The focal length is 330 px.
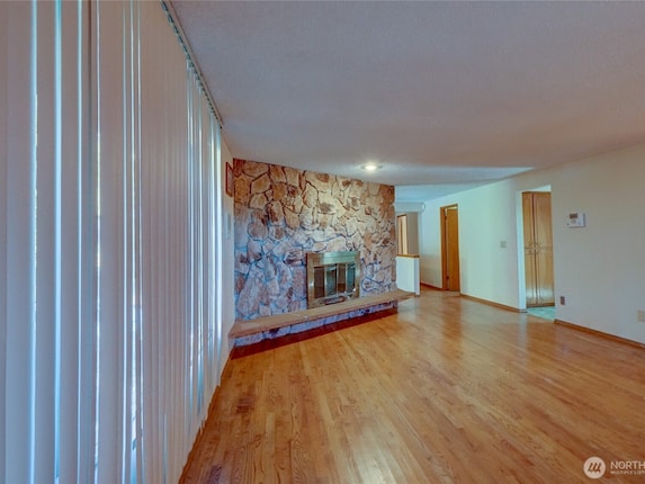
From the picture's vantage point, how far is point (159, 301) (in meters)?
1.31

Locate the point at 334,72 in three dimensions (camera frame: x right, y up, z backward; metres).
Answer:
(0.07, 0.96, -1.88)

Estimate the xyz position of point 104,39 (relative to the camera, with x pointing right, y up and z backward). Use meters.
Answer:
(-0.58, 0.54, -0.89)

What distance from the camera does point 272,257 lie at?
4.14 m

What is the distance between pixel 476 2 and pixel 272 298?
3.48 metres

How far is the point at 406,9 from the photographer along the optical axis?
1359mm

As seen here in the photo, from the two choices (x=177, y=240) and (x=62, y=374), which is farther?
(x=177, y=240)

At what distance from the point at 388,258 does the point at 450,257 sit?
99.8 inches

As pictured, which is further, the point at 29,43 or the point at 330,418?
the point at 330,418

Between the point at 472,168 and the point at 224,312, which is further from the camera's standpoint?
the point at 472,168

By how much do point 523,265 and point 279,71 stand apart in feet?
16.4

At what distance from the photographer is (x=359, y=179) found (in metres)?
5.23

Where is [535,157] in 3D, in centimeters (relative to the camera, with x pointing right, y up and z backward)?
(254, 101, -392)

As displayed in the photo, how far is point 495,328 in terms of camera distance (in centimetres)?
430

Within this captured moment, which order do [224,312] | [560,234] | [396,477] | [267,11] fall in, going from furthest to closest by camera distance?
[560,234] > [224,312] > [396,477] > [267,11]

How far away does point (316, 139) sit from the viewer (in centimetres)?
309

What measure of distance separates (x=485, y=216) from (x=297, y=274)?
3696 mm

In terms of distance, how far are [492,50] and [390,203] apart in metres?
4.15

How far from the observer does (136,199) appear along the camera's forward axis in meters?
1.09

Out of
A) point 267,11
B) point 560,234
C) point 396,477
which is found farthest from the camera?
point 560,234

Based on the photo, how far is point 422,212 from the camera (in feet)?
27.7

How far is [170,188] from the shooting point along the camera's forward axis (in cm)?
145

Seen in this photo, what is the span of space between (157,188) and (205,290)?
41.6 inches
